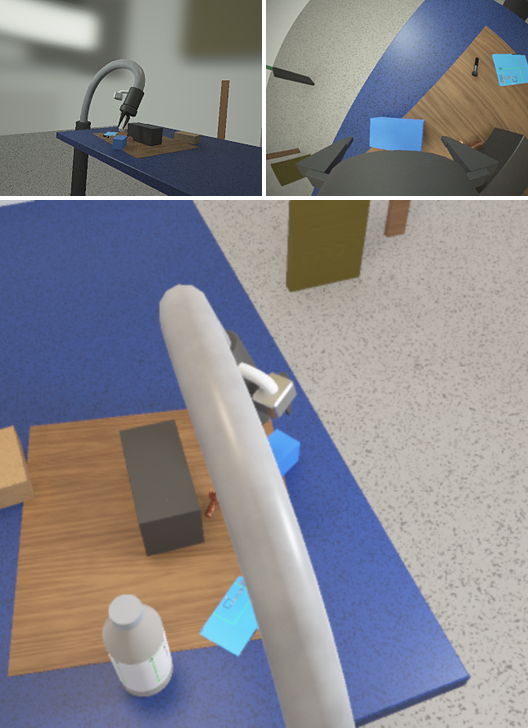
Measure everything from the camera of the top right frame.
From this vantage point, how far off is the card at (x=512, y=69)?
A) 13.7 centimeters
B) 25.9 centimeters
A
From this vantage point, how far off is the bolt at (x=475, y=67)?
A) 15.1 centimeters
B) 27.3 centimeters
A
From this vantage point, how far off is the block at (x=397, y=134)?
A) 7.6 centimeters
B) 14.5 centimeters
B
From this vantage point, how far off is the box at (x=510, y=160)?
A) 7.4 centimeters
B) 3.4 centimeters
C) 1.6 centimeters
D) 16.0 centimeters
A
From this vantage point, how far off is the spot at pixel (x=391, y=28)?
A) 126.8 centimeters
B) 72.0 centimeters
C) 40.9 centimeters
A
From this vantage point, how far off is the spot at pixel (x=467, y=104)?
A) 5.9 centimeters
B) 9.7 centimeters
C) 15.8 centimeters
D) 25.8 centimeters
C
